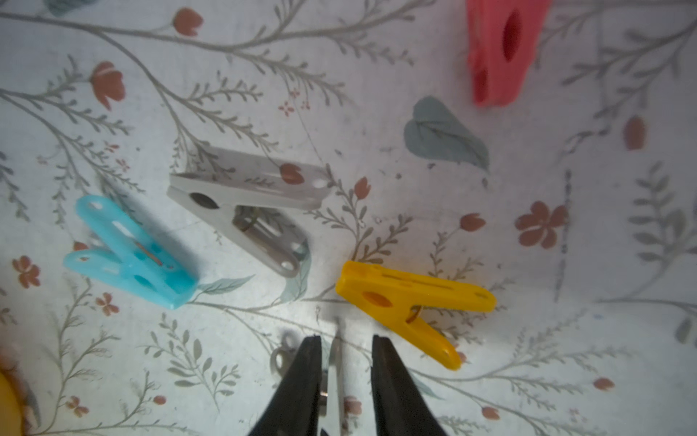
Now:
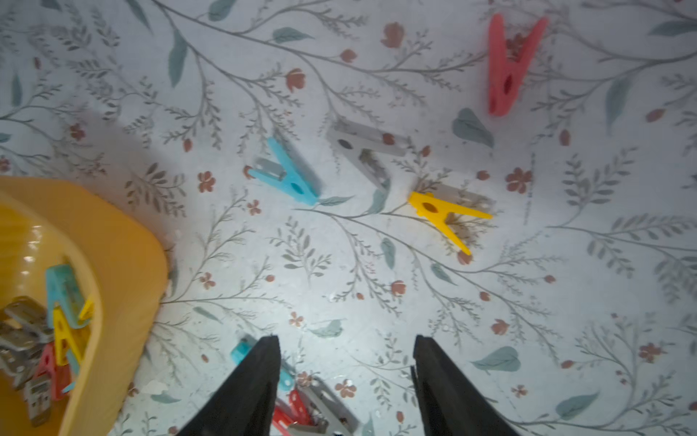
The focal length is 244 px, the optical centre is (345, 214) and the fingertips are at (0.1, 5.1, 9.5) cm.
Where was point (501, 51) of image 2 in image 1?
out of view
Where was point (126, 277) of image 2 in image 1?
out of view
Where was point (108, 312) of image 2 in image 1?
out of view
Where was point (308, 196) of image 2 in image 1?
[165, 292]
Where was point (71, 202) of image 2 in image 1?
out of view
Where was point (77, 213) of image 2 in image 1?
out of view
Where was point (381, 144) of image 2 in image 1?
[272, 191]
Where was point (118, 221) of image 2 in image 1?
out of view
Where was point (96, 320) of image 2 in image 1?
out of view
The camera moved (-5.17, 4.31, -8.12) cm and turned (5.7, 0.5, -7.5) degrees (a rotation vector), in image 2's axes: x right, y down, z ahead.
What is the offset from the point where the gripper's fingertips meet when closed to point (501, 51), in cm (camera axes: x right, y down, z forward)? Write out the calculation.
Match in image 1: out of view, so can't triangulate
Estimated depth ≈ 15.0 cm
Right of the camera ≈ 9.6 cm
Down from the camera ≈ -9.3 cm
From the fingertips = (right, down, depth) - fingertips = (9.6, -9.3, 15.0) - (0.1, 5.1, 9.5) = (9.5, -14.4, 5.5) cm
If I closed now, would that point be between the fingertips? no
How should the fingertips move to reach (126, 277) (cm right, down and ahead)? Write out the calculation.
Match in image 1: out of view, so can't triangulate
Estimated depth ≈ 16.8 cm
Right of the camera ≈ -15.1 cm
Down from the camera ≈ 4.1 cm
From the fingertips = (right, down, depth) - fingertips = (-15.1, 4.1, 16.8) - (0.1, 5.1, 9.5) = (-15.2, -1.0, 7.3) cm
If I closed now, would that point be between the fingertips? no
